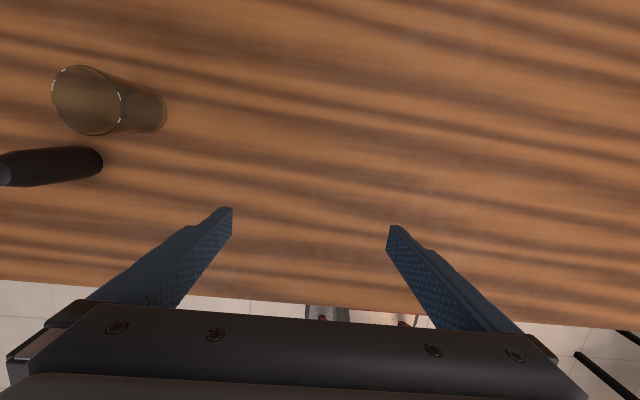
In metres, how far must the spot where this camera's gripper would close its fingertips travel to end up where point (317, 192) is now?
0.202

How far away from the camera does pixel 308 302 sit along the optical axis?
0.457 meters

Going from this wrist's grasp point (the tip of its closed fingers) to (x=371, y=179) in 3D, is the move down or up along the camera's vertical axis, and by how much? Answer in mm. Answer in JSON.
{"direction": "up", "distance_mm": 58}

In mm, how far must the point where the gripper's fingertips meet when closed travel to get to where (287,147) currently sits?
212

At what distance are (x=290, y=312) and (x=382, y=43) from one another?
1.333 meters

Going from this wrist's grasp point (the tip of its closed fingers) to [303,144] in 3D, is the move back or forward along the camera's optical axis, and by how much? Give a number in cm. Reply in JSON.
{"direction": "forward", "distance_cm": 17.8}

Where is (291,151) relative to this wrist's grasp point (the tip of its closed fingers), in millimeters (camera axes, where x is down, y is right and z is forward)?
(-100, -37, 180)

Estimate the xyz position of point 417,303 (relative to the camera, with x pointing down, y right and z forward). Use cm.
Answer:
(19.4, 18.3, 46.8)

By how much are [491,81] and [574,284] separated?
0.418 m

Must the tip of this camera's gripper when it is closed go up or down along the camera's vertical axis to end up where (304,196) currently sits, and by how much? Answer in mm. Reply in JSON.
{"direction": "up", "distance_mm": 30}

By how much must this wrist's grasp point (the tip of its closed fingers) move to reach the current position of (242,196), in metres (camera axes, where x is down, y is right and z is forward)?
(-0.030, -0.118, 0.195)

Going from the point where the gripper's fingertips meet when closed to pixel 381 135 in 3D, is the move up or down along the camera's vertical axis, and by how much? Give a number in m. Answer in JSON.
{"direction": "up", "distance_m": 0.125}

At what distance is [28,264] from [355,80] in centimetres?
61.0

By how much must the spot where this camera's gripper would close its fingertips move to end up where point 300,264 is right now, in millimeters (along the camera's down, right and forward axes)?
(89, -27, 230)

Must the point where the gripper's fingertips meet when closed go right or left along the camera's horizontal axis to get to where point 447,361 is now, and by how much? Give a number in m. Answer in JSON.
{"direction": "right", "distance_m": 0.040}

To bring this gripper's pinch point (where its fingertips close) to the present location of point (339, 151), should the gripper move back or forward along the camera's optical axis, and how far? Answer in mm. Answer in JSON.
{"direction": "forward", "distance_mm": 183}

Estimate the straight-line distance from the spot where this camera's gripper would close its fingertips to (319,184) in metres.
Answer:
0.202

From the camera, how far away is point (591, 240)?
0.450 metres

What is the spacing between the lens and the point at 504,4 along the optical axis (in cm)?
34.8

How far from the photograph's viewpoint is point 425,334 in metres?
0.074
